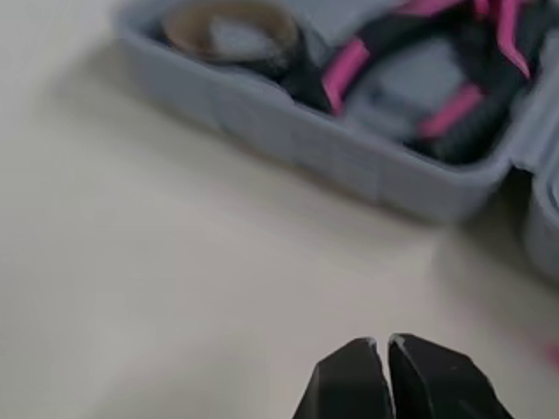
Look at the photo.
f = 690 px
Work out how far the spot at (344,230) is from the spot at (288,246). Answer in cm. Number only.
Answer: 1.5
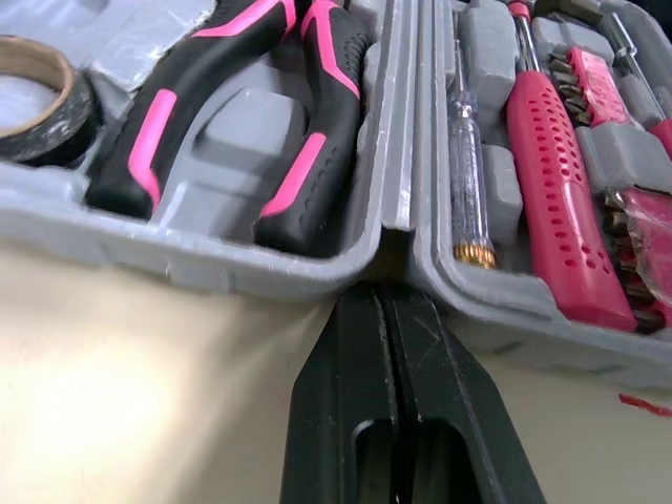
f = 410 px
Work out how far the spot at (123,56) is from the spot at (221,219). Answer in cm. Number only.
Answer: 4.6
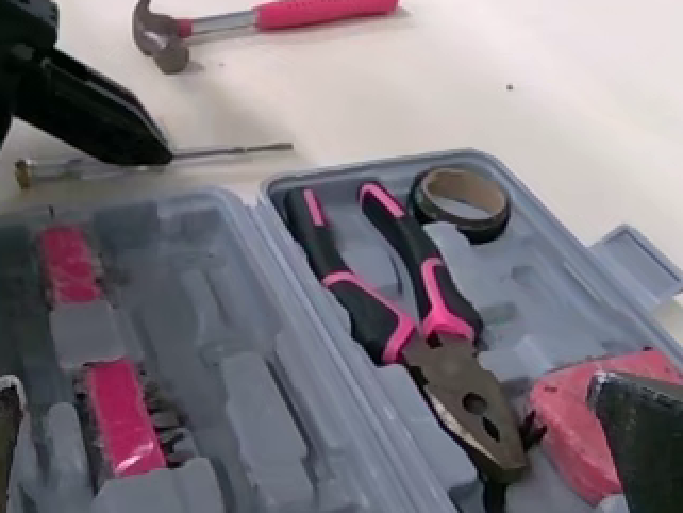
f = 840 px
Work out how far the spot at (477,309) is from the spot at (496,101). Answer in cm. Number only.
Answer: 19.1
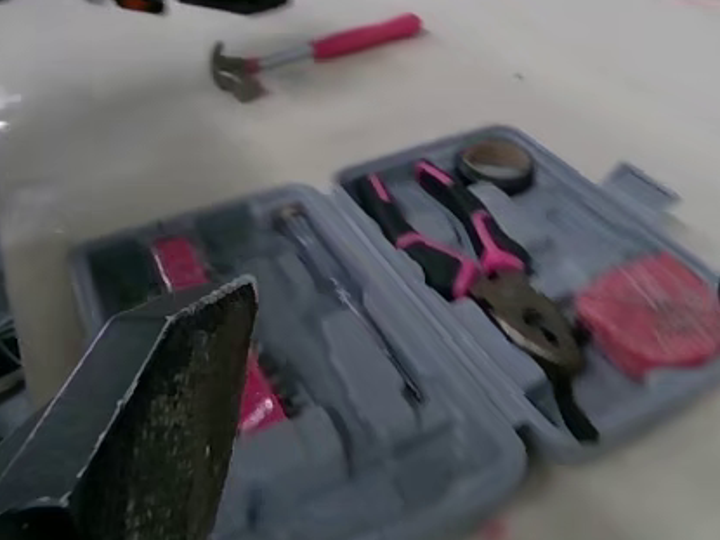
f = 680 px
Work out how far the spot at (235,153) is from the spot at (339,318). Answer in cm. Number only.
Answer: 17.0
